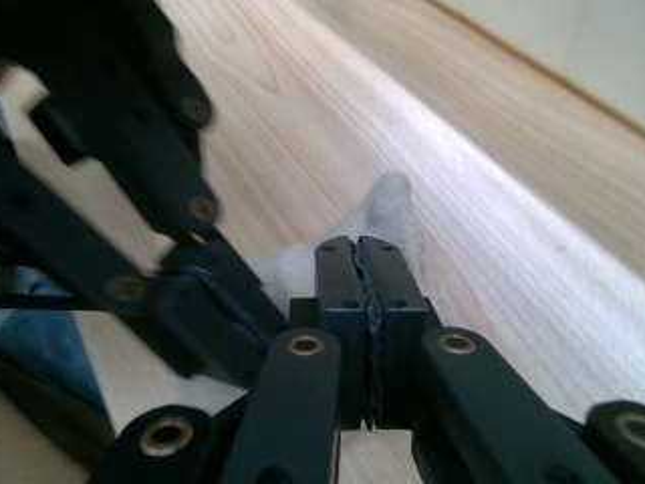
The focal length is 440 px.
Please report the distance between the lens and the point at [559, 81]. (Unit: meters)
0.176 meters
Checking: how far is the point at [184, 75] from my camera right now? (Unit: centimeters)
8.3 centimeters
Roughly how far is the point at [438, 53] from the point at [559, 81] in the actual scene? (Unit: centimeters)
5.3 centimeters
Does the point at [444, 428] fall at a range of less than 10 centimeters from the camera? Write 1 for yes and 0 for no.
1
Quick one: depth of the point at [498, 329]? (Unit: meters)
0.141 meters
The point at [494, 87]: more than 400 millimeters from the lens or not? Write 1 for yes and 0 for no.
0
